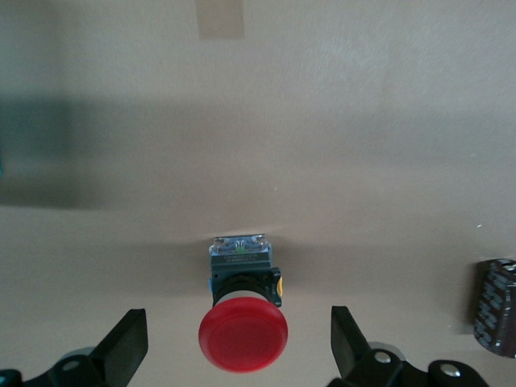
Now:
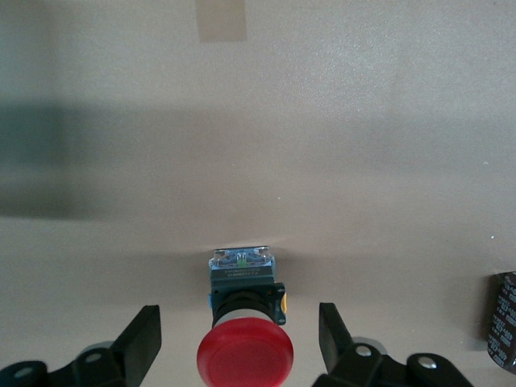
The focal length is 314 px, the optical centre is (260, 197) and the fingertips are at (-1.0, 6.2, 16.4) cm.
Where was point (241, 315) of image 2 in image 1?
[239, 295]
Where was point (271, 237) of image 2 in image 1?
[268, 226]
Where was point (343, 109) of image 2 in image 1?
[336, 103]
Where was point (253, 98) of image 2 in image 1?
[251, 93]
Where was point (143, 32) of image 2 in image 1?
[146, 30]
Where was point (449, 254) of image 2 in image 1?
[438, 242]
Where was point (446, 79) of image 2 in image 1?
[434, 75]
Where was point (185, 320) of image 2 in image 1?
[186, 305]
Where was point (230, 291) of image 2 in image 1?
[229, 275]
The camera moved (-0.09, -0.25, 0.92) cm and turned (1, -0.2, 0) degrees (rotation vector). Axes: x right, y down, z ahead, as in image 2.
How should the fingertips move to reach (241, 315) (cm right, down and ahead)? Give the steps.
In image 1: (239, 295)
Lens distortion: small
With the camera's turn undone = (239, 295) rotated by (-1, 0.2, 0) degrees = (240, 301)
Shift in y = 301 - 315 = -14 px
Pixels from centre = 301 - 197 = 104 px
Depth = (focal length × move down - pixels from centre × move ahead) / shift = (314 × (-0.25) - 104 × 0.92) / (-14) = (-78.5 - 95.68) / (-14) = -174.18 / (-14) = 12.4 cm
Right of the camera = (x - centre x) × depth / focal length = (241 - 260) × 12.4 / 314 = -0.8 cm
Down from the camera = (y - centre y) × depth / focal length = (315 - 197) × 12.4 / 314 = 4.7 cm
Offset = (right, down, depth) - fingertips = (-0.8, 4.7, 12.4) - (-1.0, 6.2, 16.4) = (0.2, -1.5, -4.0) cm
Between the fingers? no
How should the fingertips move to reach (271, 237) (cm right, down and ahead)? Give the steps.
In image 1: (268, 226)
Lens distortion: small
With the camera's turn undone = (268, 226) rotated by (-1, 0.2, 0) degrees = (269, 232)
Shift in y = 232 - 237 = -5 px, too small to triangulate
Depth by eye ≈ 18.9 cm
Right of the camera = (x - centre x) × depth / focal length = (271 - 260) × 18.9 / 314 = 0.7 cm
Down from the camera = (y - centre y) × depth / focal length = (237 - 197) × 18.9 / 314 = 2.4 cm
Offset = (right, down, depth) - fingertips = (0.7, 2.4, 18.9) - (-1.0, 6.2, 16.4) = (1.7, -3.8, 2.5) cm
Between the fingers? no
